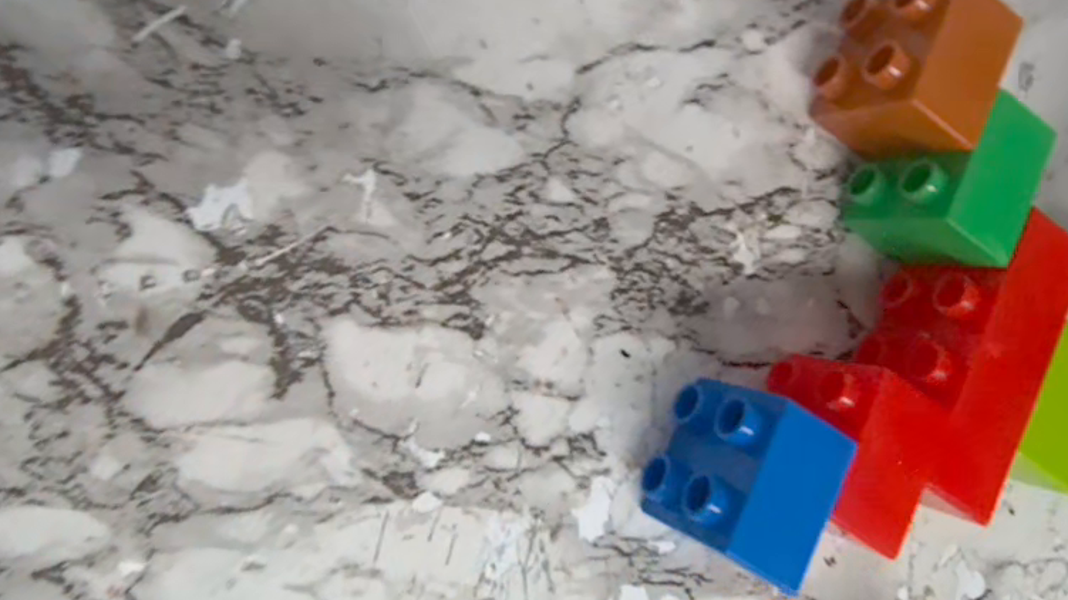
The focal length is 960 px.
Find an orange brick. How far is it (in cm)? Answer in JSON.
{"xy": [910, 77], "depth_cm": 20.2}
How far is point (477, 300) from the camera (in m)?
0.202
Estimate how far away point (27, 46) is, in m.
0.176
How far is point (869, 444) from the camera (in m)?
0.194
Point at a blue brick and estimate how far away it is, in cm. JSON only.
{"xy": [740, 485], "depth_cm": 18.9}
